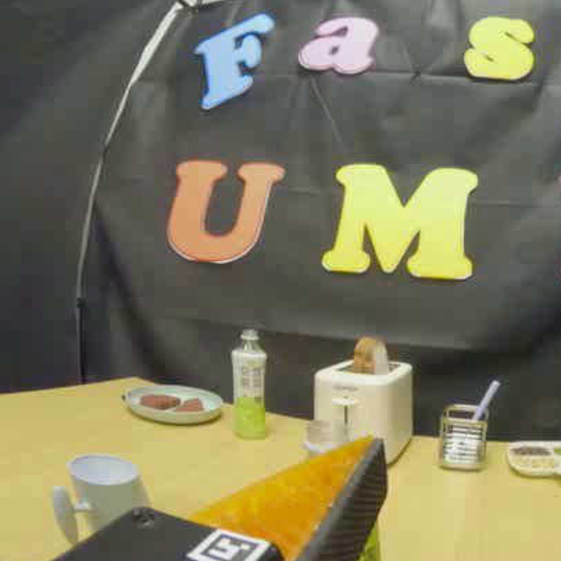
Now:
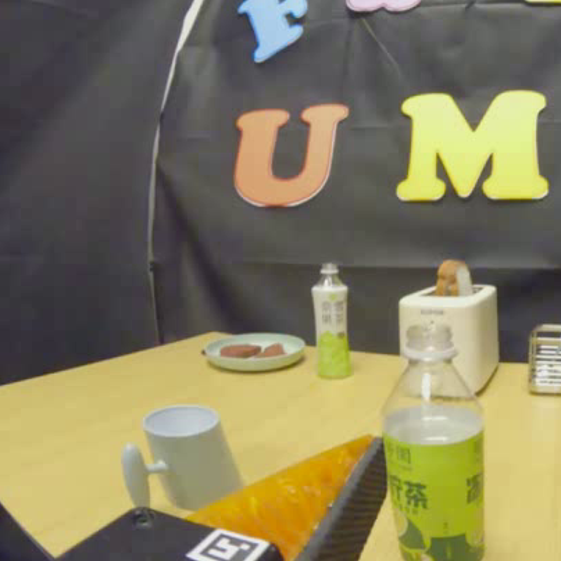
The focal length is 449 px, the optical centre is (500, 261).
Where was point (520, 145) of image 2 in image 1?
[447, 223]
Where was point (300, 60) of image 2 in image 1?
[245, 113]
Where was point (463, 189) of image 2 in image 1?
[387, 264]
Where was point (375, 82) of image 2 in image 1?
[314, 145]
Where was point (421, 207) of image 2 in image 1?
[345, 279]
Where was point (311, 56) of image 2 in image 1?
[256, 110]
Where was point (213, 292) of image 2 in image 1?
[136, 339]
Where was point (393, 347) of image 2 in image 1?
[308, 414]
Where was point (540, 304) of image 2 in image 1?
[454, 383]
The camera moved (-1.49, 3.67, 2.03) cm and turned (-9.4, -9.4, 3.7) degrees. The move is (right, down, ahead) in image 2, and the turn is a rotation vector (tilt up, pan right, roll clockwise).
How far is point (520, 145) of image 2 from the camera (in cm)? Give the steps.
Match in image 1: (447, 223)
Lens distortion: too large to triangulate
Depth by eye ≈ 94.5 cm
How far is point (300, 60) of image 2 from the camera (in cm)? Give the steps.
Match in image 1: (245, 113)
Lens distortion: too large to triangulate
Depth by eye ≈ 100.9 cm
